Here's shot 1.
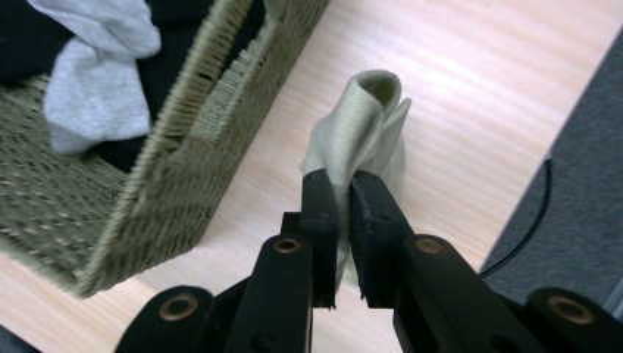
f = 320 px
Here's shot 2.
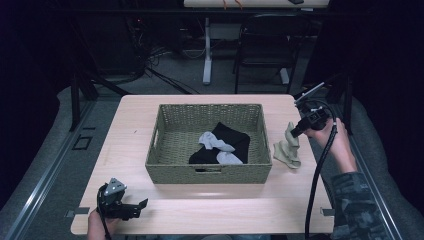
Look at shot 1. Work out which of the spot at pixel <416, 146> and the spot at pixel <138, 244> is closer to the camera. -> the spot at pixel <138, 244>
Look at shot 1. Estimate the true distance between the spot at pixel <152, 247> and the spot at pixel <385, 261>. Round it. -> about 6 inches
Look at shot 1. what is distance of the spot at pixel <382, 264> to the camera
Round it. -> about 3 inches
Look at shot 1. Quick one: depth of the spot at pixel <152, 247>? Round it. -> about 7 inches
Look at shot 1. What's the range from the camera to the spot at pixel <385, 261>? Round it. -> about 3 inches
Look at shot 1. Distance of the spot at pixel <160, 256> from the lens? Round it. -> about 8 inches
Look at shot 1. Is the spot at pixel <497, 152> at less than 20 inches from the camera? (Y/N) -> Y
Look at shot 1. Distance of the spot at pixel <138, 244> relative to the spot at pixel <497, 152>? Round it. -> about 10 inches
